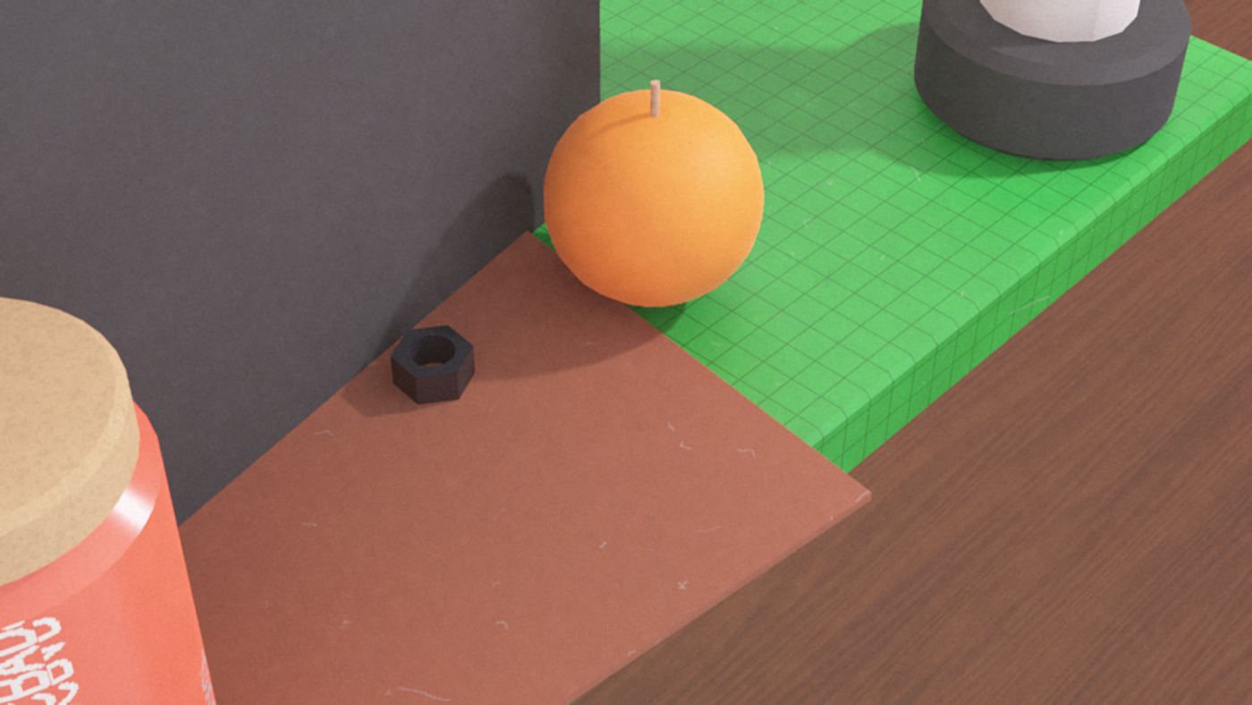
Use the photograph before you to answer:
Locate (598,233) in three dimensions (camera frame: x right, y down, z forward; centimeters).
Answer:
(-0.7, -3.1, 50.3)

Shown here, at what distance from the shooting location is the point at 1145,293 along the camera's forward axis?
1.833 meters

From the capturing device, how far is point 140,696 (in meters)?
0.353

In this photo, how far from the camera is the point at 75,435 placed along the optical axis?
32.6 cm

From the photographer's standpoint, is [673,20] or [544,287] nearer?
[544,287]

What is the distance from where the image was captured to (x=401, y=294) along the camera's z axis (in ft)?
1.696

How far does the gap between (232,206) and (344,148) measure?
0.039 meters

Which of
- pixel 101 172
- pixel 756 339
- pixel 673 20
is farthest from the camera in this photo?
pixel 673 20

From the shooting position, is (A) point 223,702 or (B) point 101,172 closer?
(B) point 101,172

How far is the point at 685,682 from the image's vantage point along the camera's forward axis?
4.851 ft

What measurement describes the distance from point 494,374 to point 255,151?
10.4cm

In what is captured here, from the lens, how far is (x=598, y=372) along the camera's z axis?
515mm

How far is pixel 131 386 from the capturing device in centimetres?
43.5

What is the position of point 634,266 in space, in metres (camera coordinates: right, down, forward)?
(0.002, -0.023, 0.505)

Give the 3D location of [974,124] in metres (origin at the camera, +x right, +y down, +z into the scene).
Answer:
(0.108, -0.071, 0.591)

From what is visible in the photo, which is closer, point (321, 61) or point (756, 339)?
point (321, 61)

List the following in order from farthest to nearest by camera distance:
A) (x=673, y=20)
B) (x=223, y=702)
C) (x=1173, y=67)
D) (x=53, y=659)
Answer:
(x=673, y=20), (x=1173, y=67), (x=223, y=702), (x=53, y=659)

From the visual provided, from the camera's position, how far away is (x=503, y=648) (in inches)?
17.48

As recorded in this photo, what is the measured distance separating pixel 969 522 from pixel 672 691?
1.023 feet

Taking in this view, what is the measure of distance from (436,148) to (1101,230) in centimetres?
21.2

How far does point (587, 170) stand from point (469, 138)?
0.035 meters

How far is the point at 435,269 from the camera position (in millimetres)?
527

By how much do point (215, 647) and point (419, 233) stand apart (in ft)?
0.422
